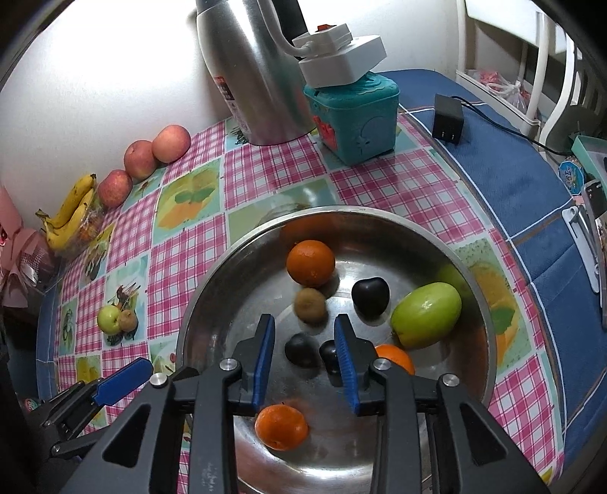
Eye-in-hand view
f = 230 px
### Where along the depth axis is the point at [463, 203], counting from the camera? No need to be exact.
About 19cm.

### Using depth, how far is the steel bowl @ [489, 342] from the point at [186, 175]? No need to be exact.
About 41cm.

### More than 30cm between the camera and the steel bowl @ [489, 342]?
No.

### Report the depth value at the point at [315, 352]. No need to be exact.
About 16cm.

